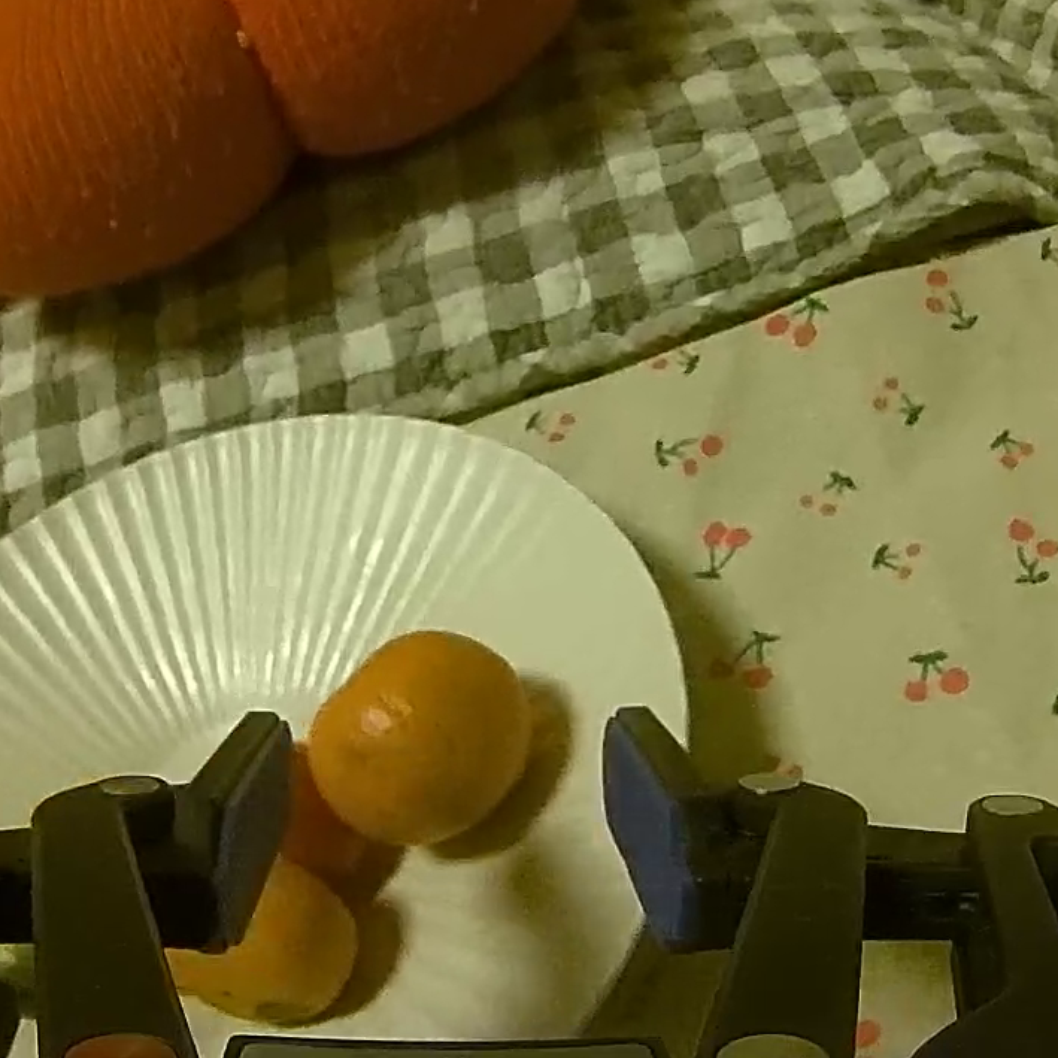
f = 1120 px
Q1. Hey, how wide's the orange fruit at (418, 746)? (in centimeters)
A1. 4.2 centimetres

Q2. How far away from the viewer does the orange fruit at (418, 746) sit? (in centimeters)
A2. 19.2 centimetres

